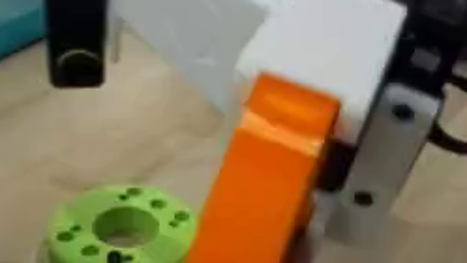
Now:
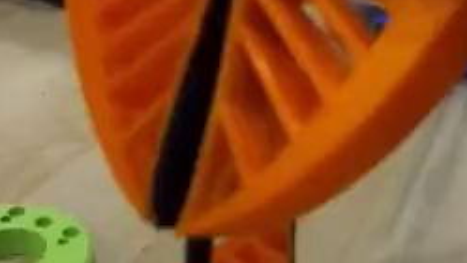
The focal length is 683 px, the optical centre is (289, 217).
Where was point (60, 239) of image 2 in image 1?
[172, 222]
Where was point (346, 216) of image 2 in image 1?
[444, 233]
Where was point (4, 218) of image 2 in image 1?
[123, 197]
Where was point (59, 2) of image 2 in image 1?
hidden
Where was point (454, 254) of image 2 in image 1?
out of view
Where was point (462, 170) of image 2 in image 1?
out of view
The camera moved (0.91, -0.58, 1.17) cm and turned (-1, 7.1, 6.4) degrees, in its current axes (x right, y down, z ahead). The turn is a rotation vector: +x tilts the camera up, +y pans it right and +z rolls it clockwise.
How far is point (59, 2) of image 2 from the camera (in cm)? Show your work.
Match in image 1: hidden, so can't triangulate
Depth by eye ≈ 68.8 cm
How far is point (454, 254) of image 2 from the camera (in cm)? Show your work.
Match in image 1: out of view, so can't triangulate
Depth by eye ≈ 44.9 cm
